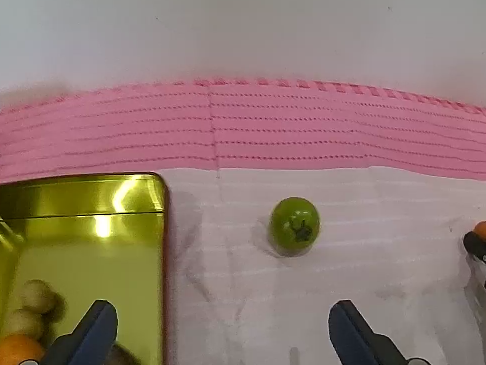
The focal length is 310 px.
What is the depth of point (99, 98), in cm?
33.2
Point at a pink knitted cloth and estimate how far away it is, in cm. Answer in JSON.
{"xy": [275, 126], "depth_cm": 30.8}
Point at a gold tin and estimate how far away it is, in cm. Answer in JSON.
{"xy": [65, 201], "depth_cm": 21.9}
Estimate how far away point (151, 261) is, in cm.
21.7
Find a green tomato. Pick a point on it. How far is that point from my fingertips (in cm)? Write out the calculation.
Where the fingertips would meet: at (222, 300), depth: about 13.1 cm
Green tomato: at (293, 226), depth: about 20.3 cm
Ahead = object depth - fingertip depth = 20.3 - 13.1 = 7.2 cm
Right of the fingertips: about 4.8 cm
Down from the fingertips: about -3.0 cm
Distance = sqrt(ahead^2 + right^2 + down^2) = sqrt(7.2^2 + 4.8^2 + (-3.0)^2) = 9.2 cm
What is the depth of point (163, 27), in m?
0.292
